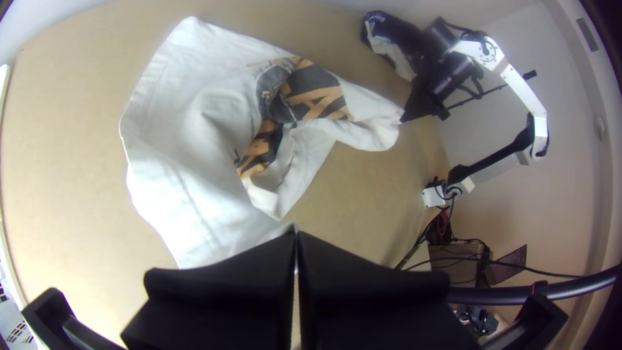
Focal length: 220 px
### What's the depth to the spot at pixel (253, 112)?
[A] 0.167 m [B] 0.313 m [C] 0.089 m
B

### What distance separates the spot at pixel (472, 262) from the spot at pixel (367, 264)?
[A] 0.240 m [B] 2.163 m [C] 0.500 m [D] 1.039 m
D

### Distance of the spot at pixel (313, 248) from the lens?
[A] 0.308 m [B] 0.121 m [C] 0.076 m [D] 0.193 m
C

### What's the range from the camera to the spot at pixel (420, 123)?
[A] 0.331 m [B] 2.454 m [C] 1.259 m [D] 0.646 m
D

### Which one is deeper in the image, the spot at pixel (472, 262) or the spot at pixel (367, 264)?
[A] the spot at pixel (472, 262) [B] the spot at pixel (367, 264)
A

### how far away is the spot at pixel (368, 163) from the camera in this shot
[A] 1.110 m [B] 0.462 m [C] 0.716 m
B

### Distance of the spot at pixel (457, 212) from the lens?
[A] 0.552 m [B] 1.316 m [C] 0.852 m
B

### Not the pixel distance, the real one: how far is the spot at pixel (313, 248) from the spot at pixel (253, 112)?
[A] 0.275 m [B] 0.581 m
A

